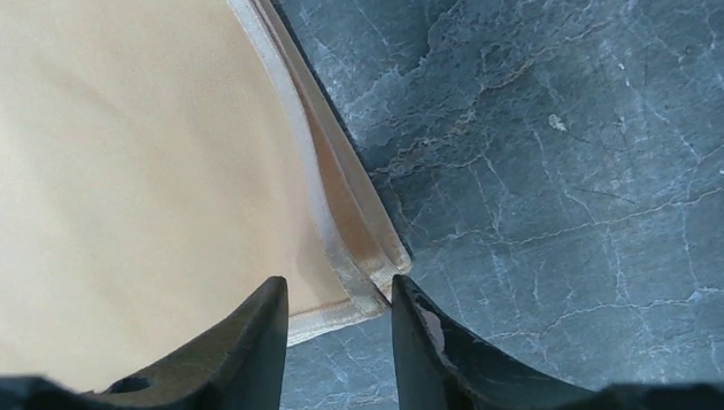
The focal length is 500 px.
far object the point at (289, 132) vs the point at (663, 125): point at (289, 132)
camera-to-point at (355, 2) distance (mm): 138
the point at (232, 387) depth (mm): 73
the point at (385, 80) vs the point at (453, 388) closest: point at (453, 388)
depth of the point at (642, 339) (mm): 160
